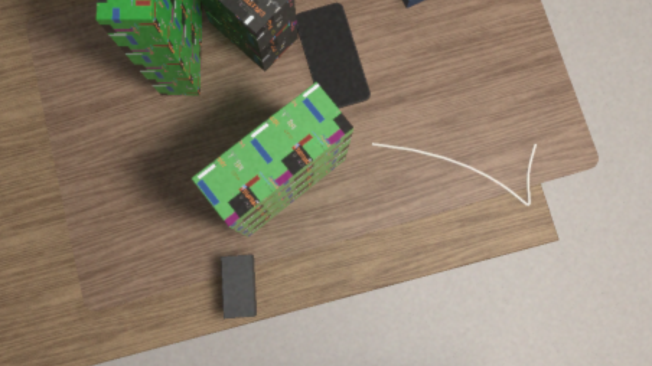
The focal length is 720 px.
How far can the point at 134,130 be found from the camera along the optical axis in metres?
0.961

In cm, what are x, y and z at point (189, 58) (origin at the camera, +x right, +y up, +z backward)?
(-16.8, 15.4, -88.3)

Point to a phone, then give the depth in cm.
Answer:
(332, 54), 97.0 cm

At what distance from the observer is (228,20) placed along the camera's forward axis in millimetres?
870

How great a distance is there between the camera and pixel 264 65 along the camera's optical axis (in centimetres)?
94.6

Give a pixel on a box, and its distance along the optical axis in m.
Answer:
[238, 286], 0.904 m

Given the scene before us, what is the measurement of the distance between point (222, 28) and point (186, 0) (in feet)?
0.292

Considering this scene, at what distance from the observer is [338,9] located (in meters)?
0.978

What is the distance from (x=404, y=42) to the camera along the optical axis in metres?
0.982

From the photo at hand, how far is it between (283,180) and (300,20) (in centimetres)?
32.5

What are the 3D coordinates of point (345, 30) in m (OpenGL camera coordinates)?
(0.027, 0.208, -0.974)

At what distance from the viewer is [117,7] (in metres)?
0.671

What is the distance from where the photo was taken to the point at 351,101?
37.89 inches

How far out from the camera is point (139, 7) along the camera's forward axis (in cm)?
67.1
